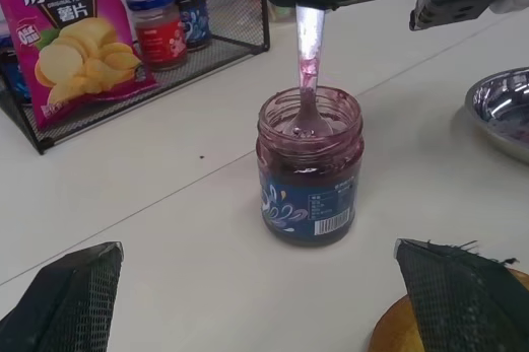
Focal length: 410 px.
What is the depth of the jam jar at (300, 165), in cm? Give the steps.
Actual size ≈ 5.7 cm
Opposite edges: (258, 165), (359, 165)
Size in pixels = 359 − 258 = 101 px
Depth = focal length × actual size / size in pixels = 410 × 5.7 / 101 = 23.1 cm
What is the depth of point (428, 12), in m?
0.215
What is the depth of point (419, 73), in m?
0.413
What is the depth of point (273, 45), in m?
0.523
